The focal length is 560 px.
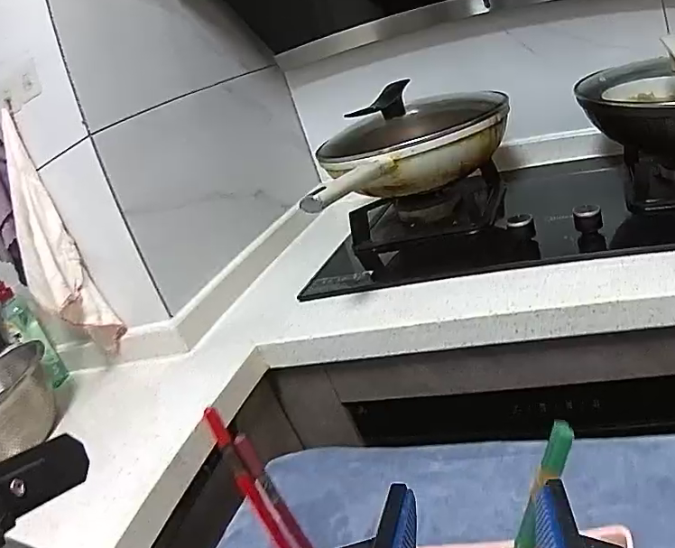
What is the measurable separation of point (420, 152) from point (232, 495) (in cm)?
51.7

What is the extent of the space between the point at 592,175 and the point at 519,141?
8.20 inches

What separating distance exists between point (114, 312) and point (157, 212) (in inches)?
6.89

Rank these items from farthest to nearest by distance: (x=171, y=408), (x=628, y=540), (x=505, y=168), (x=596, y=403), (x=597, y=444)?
(x=505, y=168) > (x=171, y=408) > (x=596, y=403) > (x=597, y=444) > (x=628, y=540)

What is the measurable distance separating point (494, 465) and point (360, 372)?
0.285 metres

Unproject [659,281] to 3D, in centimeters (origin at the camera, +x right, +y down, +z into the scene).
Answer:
(34.9, -0.1, 54.2)

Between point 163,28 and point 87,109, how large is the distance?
0.237 metres

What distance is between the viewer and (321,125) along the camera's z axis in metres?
1.225

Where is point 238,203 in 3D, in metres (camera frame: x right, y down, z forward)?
(-0.182, -0.129, 1.006)

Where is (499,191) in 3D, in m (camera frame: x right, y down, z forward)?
(0.278, -0.149, 0.949)

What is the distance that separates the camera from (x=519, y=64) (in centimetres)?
100.2

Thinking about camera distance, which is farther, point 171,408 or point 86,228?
point 86,228

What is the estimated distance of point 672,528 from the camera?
33.0 cm

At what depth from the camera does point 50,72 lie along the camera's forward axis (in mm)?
693

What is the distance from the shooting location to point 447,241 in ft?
2.712

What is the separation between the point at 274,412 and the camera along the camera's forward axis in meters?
0.789

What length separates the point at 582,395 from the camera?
0.626m

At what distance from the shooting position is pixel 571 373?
0.612 m

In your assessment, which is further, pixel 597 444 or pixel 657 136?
pixel 657 136

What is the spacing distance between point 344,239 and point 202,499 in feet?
1.803

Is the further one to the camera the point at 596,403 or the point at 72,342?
the point at 72,342

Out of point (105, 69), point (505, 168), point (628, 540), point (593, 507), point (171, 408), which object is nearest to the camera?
point (628, 540)

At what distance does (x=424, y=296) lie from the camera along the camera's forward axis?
70.2cm
